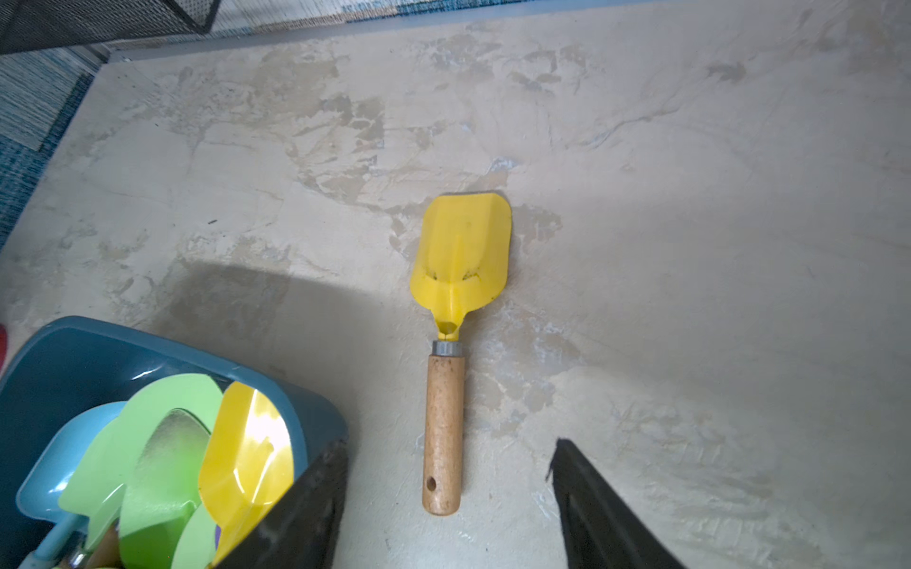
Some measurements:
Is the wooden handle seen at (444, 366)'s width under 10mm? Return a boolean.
false

